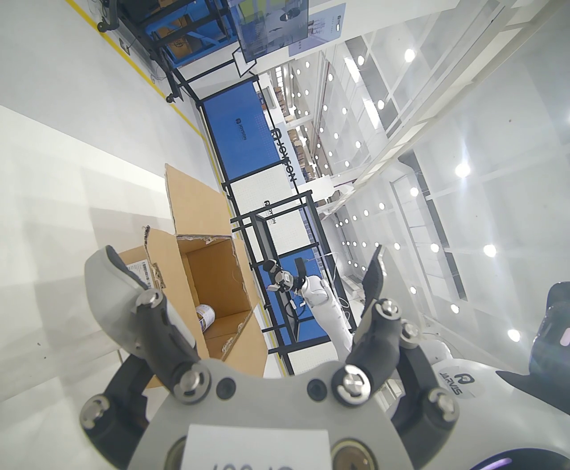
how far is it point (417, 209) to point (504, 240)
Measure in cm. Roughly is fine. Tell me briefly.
About 167 cm apart.
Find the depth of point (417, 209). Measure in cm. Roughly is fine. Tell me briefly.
The camera is 476 cm from point (417, 209).
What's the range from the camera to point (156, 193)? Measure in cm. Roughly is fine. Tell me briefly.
60 cm.
